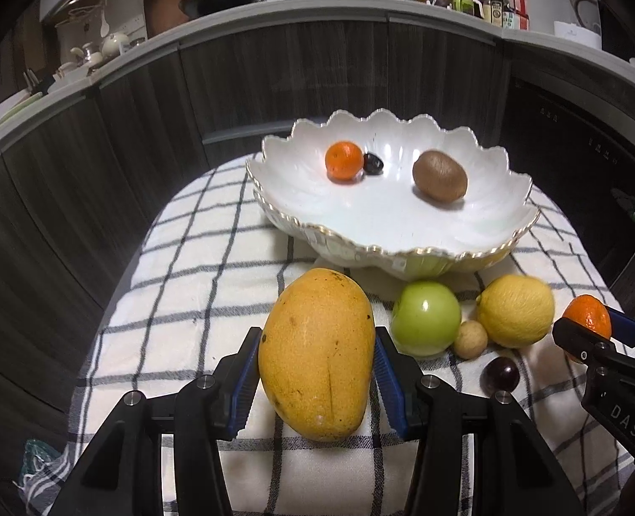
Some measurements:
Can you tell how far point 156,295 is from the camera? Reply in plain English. Its depth is about 20.9 centimetres.
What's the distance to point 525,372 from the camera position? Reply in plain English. Maybe 13.3 centimetres.
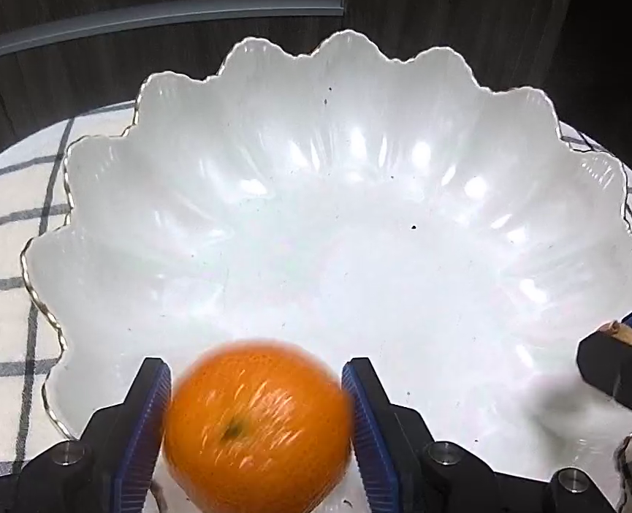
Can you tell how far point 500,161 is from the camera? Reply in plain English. Its depth is about 25.5 centimetres.
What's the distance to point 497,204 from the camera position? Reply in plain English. Maybe 25.6 centimetres.
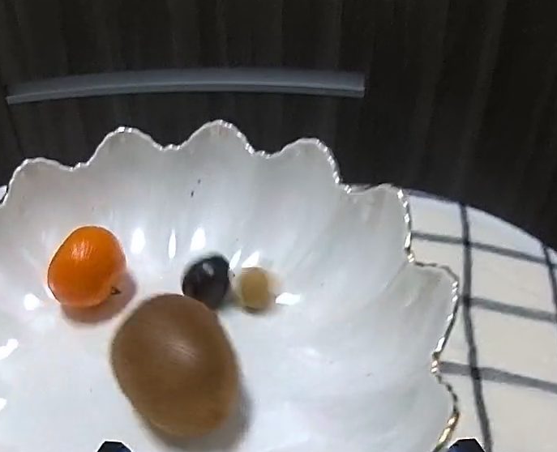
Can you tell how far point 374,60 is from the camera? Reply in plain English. Its depth is about 67.4 centimetres.
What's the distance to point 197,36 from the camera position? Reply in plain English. Maybe 68.3 centimetres.
